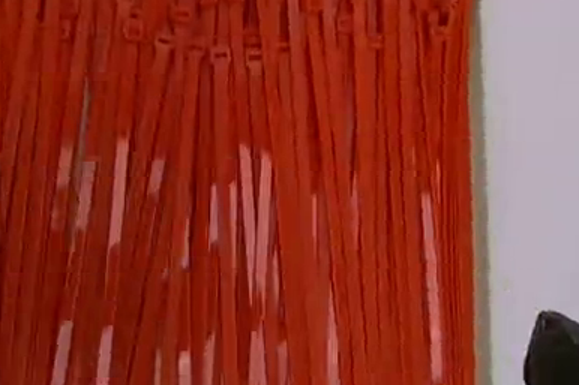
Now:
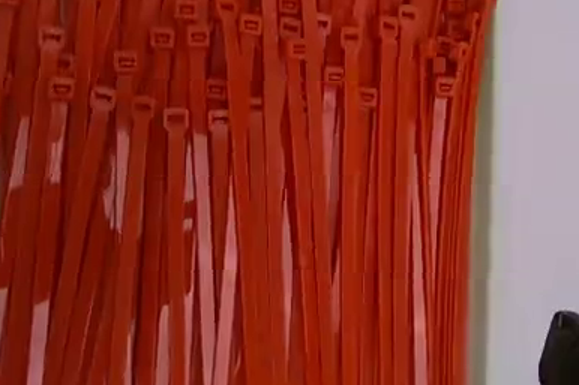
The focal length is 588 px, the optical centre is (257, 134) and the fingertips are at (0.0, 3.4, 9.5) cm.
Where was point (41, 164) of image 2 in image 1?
[117, 90]
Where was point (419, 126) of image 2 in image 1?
[419, 65]
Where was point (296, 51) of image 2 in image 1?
[313, 5]
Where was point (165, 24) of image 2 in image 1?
out of view
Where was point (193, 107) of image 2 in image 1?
[234, 47]
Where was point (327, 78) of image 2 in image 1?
[340, 28]
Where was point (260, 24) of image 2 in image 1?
out of view
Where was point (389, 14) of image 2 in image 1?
out of view
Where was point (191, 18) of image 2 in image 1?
out of view
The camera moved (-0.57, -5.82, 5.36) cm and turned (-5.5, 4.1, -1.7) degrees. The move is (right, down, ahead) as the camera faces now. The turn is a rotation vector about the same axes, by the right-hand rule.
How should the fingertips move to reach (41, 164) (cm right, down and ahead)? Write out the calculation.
Match in image 1: (117, 90)
Lens distortion: small
Corrected for the turn = (117, 90) rotated by (5.5, -4.1, 1.7) degrees = (72, 26)
Parallax in y = 26 - 164 = -138 px
Pixels from centre = 26 - 134 = -108 px
Depth = (focal length × move down - pixels from centre × move ahead) / parallax = (588 × (-5.82) - (-108) × 5.36) / (-138) = (-3422.16 - (-578.88)) / (-138) = -2843.28 / (-138) = 20.6 cm
Right of the camera = (x - centre x) × depth / focal length = (41 - 257) × 20.6 / 588 = -7.6 cm
Down from the camera = (y - centre y) × depth / focal length = (164 - 134) × 20.6 / 588 = 1.1 cm
Offset = (right, down, depth) - fingertips = (-7.6, 1.1, 20.6) - (0.0, 3.4, 9.5) = (-7.6, -2.3, 11.1) cm
Would the fingertips close on that exact spot? no
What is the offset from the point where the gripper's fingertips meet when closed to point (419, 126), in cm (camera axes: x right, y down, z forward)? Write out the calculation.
Match in image 1: (419, 65)
Lens distortion: small
Corrected for the turn = (419, 65) rotated by (5.5, -4.1, 1.7) degrees = (379, 13)
Parallax in y = 13 - 126 = -113 px
Pixels from centre = 13 - 134 = -121 px
Depth = (focal length × move down - pixels from centre × move ahead) / parallax = (588 × (-5.82) - (-121) × 5.36) / (-113) = (-3422.16 - (-648.56)) / (-113) = -2773.6 / (-113) = 24.5 cm
Right of the camera = (x - centre x) × depth / focal length = (419 - 257) × 24.5 / 588 = 6.8 cm
Down from the camera = (y - centre y) × depth / focal length = (126 - 134) × 24.5 / 588 = -0.3 cm
Offset = (right, down, depth) - fingertips = (6.8, -0.3, 24.5) - (0.0, 3.4, 9.5) = (6.8, -3.7, 15.0) cm
Would the fingertips close on that exact spot? no
